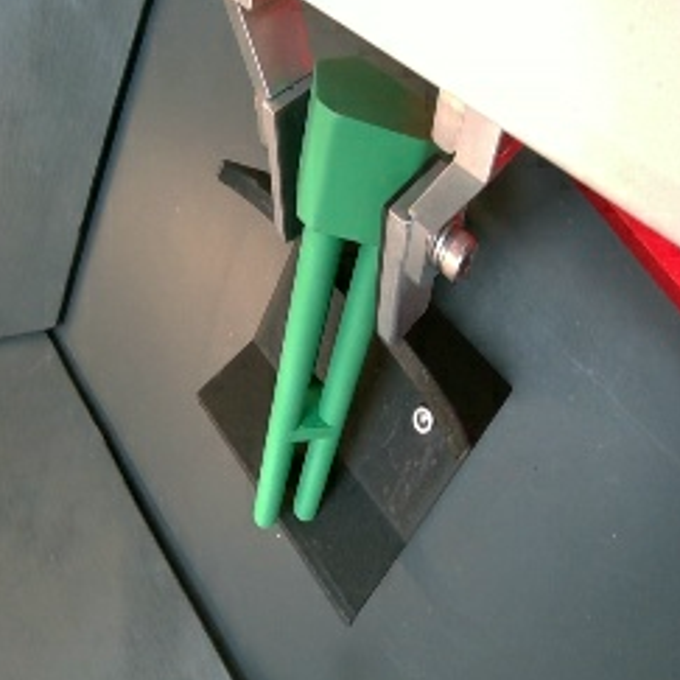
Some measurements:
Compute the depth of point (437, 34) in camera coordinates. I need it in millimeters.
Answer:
73
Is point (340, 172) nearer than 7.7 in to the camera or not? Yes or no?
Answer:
yes
